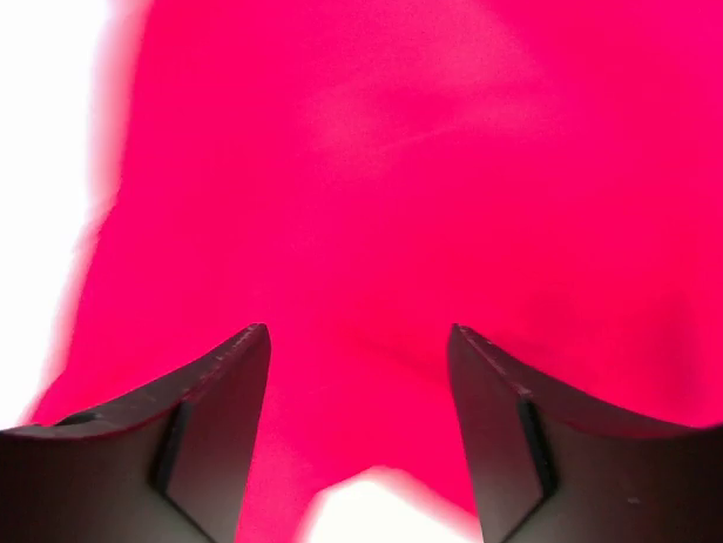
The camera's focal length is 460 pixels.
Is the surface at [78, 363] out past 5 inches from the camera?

yes

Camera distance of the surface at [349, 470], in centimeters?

21.5 centimeters

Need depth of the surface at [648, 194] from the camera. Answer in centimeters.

16.8 centimeters

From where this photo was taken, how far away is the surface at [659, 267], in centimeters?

17.1 centimeters

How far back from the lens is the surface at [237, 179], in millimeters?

208 millimeters

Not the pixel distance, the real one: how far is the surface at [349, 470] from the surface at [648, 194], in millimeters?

170 millimeters

